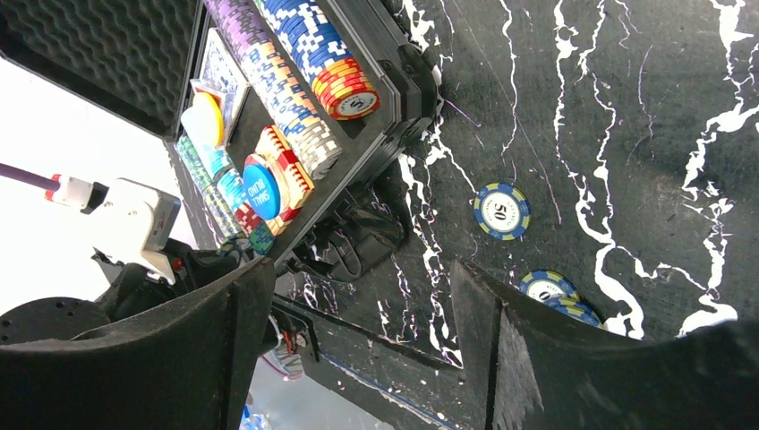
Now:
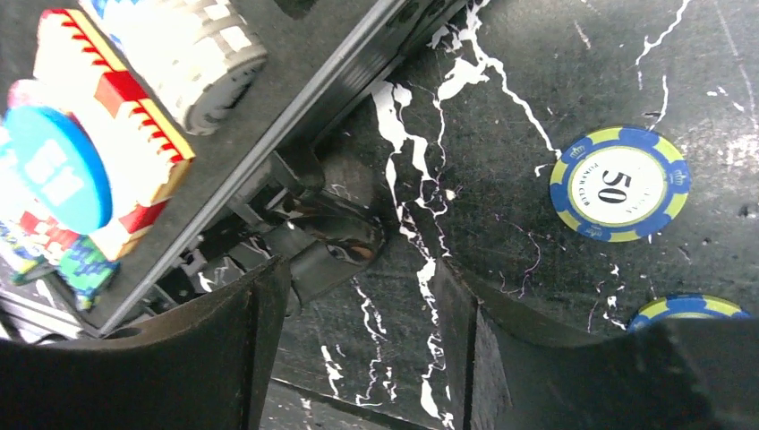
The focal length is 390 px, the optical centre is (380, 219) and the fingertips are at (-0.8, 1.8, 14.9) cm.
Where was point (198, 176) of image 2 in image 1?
[315, 196]
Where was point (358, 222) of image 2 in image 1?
[389, 224]
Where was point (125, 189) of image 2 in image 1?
[285, 200]
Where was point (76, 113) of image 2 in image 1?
[270, 167]
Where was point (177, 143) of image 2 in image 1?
[308, 182]
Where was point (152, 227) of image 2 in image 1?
[294, 220]
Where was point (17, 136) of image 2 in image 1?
[247, 177]
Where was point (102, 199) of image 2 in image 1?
[276, 204]
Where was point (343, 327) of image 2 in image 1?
[388, 288]
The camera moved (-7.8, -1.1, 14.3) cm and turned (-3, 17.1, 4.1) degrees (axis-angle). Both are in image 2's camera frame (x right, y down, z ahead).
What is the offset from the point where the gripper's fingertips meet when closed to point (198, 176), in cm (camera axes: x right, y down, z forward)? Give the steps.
Same point in image 1: (315, 196)
Lens distortion: small, but there's too little parallax to triangulate reliably
Depth by eye ≈ 14.3 cm
Right of the camera = (x - centre x) · depth / focal length = (198 - 380) · 14.3 / 390 = -6.7 cm
Down from the camera = (y - centre y) · depth / focal length = (176 - 219) · 14.3 / 390 = -1.6 cm
Offset = (right, down, depth) - fingertips = (-6.7, -1.6, 14.3) - (-0.8, 1.8, 14.9) = (-5.9, -3.4, -0.6) cm
Would closing now pinch that exact spot? no
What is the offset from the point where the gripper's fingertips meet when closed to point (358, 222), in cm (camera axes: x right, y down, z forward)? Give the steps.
Same point in image 1: (389, 224)
Lens distortion: small
With the camera's turn undone = (389, 224) rotated by (3, -17.1, -4.1) degrees = (269, 207)
Shift in x = 269 - 358 = -89 px
Pixels from centre = 269 - 380 = -111 px
Depth = (focal length · move right - pixels from centre · move ahead) / shift = (390 · (-7.8) - (-111) · 14.3) / (-89) = (-3042 - (-1587.3)) / (-89) = -1454.7 / (-89) = 16.3 cm
Right of the camera = (x - centre x) · depth / focal length = (358 - 380) · 16.3 / 390 = -0.9 cm
Down from the camera = (y - centre y) · depth / focal length = (222 - 219) · 16.3 / 390 = 0.1 cm
Offset = (right, down, depth) - fingertips = (-0.9, 0.1, 16.3) - (-0.8, 1.8, 14.9) = (-0.1, -1.7, 1.4) cm
Would closing now pinch that exact spot? no
